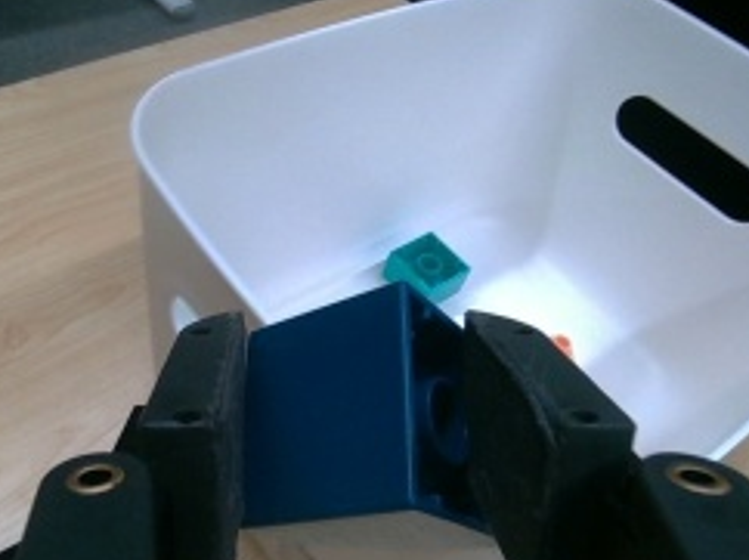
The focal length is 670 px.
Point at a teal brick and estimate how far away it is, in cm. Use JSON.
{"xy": [431, 267], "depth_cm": 35.1}
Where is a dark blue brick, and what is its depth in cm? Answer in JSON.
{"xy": [345, 406], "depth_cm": 9.7}
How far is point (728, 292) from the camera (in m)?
0.318
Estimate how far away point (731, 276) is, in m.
0.315
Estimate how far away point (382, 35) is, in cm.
25.6
